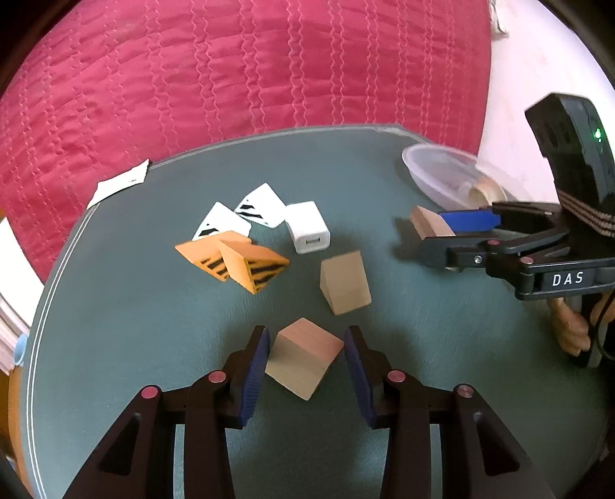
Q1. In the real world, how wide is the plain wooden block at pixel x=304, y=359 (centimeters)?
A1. 2.9 centimeters.

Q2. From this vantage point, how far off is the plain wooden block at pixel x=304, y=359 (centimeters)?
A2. 10.5 centimeters.

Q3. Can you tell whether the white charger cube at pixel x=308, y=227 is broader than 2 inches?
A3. No.

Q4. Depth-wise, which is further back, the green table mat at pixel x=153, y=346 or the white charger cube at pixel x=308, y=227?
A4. The white charger cube.

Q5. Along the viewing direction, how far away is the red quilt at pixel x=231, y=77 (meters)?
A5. 0.353 meters.

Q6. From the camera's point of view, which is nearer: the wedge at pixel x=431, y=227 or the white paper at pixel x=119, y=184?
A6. The wedge.

